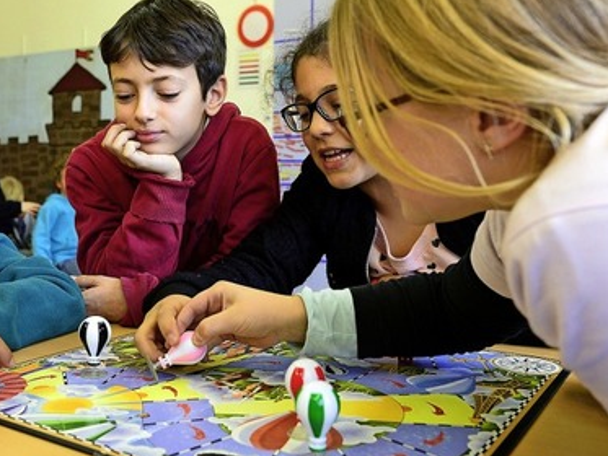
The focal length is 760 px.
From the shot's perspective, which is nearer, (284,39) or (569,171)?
(569,171)

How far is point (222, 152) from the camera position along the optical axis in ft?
4.20

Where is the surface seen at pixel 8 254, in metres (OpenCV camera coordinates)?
(-0.40, 0.04, 1.01)

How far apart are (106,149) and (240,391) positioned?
680 millimetres

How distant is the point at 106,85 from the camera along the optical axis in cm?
285

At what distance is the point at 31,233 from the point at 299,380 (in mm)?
2701

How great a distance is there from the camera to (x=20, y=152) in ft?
10.4

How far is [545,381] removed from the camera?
725 millimetres

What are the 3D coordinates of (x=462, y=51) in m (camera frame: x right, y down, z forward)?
(0.09, -0.10, 0.45)

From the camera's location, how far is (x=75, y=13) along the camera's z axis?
295cm

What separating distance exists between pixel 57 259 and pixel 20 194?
50 centimetres

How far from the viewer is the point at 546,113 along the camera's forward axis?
1.45 ft

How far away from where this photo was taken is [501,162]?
1.60 feet

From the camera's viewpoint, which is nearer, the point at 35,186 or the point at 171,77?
the point at 171,77

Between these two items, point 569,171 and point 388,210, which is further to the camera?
point 388,210

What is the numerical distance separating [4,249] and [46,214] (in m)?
1.88

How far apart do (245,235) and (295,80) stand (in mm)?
254

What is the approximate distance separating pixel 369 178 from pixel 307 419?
0.67 m

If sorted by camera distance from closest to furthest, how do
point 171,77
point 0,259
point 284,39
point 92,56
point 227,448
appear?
1. point 227,448
2. point 0,259
3. point 171,77
4. point 284,39
5. point 92,56

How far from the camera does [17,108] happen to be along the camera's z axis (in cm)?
314

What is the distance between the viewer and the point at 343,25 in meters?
0.53

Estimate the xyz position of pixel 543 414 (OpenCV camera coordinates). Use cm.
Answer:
(19, 15, 63)

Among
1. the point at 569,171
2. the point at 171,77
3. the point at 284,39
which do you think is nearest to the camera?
the point at 569,171
